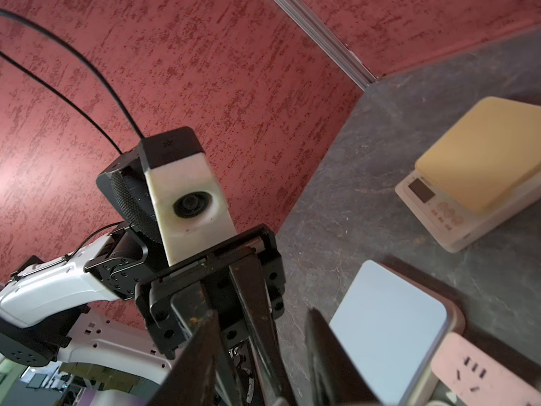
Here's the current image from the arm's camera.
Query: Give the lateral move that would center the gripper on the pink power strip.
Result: Right by 193 mm.
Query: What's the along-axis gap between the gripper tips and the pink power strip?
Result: 59 mm.
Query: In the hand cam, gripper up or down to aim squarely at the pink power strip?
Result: Down.
